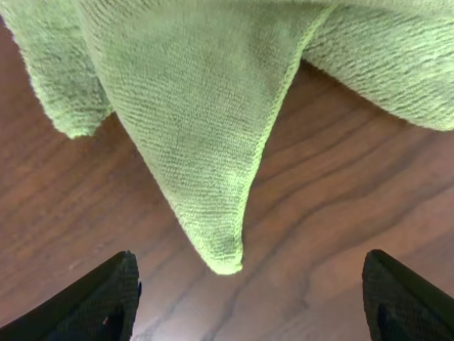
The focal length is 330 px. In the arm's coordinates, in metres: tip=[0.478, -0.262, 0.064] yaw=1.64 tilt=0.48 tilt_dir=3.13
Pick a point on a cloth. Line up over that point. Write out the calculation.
Cloth: at (170, 48)
Where the gripper would land: (239, 233)
Offset right in the image ≈ -0.029 m
Offset up in the image ≈ 0.077 m
Image right, in the arm's axes = (cos(yaw), sin(yaw)) = (cos(1.64), sin(1.64)) = (-0.069, 0.998)
Image up, in the arm's axes = (-sin(yaw), cos(yaw)) = (-0.998, -0.069)
Move = offset right × image right + offset up × image up = -0.029 × (-0.069, 0.998) + 0.077 × (-0.998, -0.069) = (-0.075, -0.034) m
Goal = tip + move = (0.478, -0.262) + (-0.075, -0.034) = (0.403, -0.296) m
Length of the move = √((-0.075)² + (-0.034)²) = 0.082 m
Lined up before moving (within 0.02 m)? 0.082 ≥ 0.02, so no
